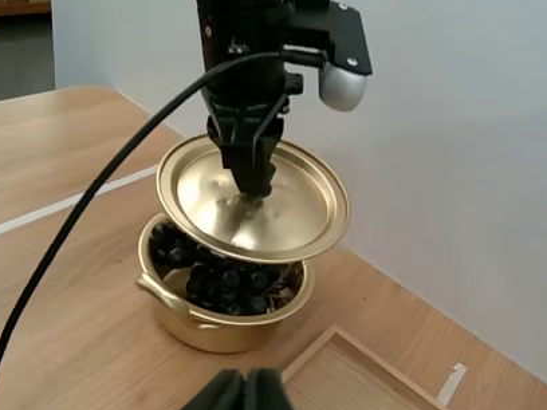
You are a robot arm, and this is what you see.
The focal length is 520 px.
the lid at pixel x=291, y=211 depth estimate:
444 mm
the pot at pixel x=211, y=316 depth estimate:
427 mm
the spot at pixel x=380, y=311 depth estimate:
582 mm
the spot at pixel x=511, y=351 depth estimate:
566 mm
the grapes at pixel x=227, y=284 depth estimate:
487 mm
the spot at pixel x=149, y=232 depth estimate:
486 mm
